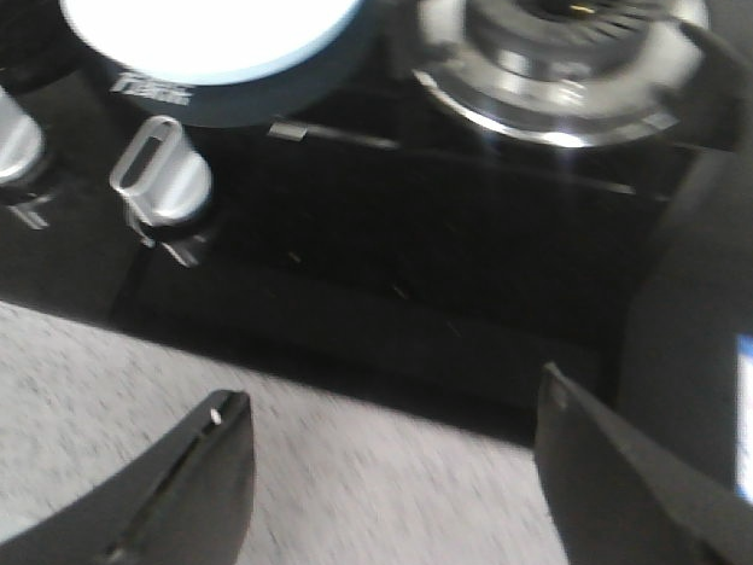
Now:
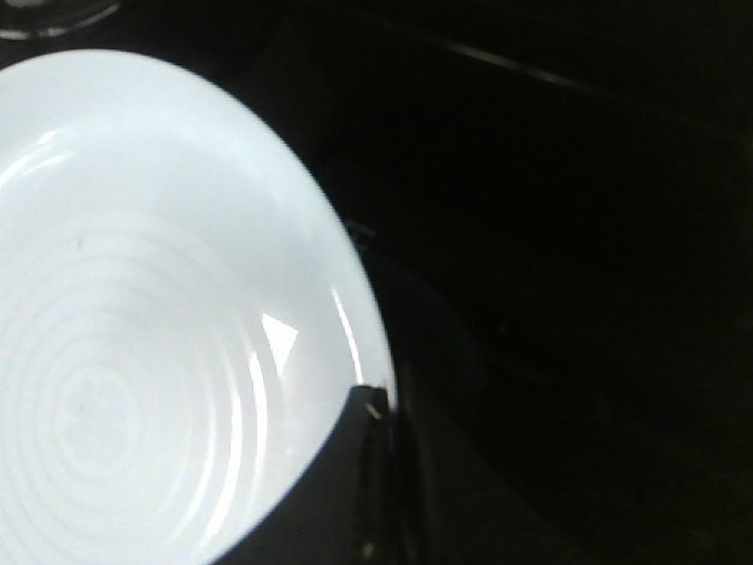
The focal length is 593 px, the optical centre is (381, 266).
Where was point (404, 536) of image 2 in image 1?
on the gripper
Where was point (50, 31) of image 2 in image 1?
out of view
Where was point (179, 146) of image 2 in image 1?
out of view
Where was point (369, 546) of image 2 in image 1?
on the gripper
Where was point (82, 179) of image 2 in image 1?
out of view
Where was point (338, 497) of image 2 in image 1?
on the gripper
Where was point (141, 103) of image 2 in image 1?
out of view
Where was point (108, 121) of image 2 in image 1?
out of view
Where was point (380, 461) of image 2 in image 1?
on the gripper
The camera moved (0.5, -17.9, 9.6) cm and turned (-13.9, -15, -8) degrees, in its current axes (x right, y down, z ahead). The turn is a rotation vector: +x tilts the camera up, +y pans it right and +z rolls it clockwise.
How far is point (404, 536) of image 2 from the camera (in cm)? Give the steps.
Match in image 1: it moves with the camera, so can't triangulate
Estimated depth ≈ 7.9 cm
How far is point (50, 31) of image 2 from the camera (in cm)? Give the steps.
Match in image 1: out of view, so can't triangulate
Estimated depth ≈ 28.3 cm
